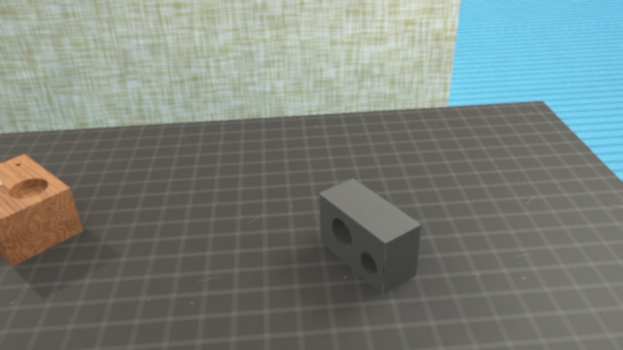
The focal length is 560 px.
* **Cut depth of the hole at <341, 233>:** 1.0 centimeters
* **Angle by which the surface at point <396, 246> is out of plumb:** 0°
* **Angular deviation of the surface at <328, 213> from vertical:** 0°
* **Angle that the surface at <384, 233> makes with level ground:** 1°
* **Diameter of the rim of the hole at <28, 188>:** 2.8 centimeters
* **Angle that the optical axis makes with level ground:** 33°
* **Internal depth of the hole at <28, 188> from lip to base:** 0.8 centimeters
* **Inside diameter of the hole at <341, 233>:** 2.2 centimeters
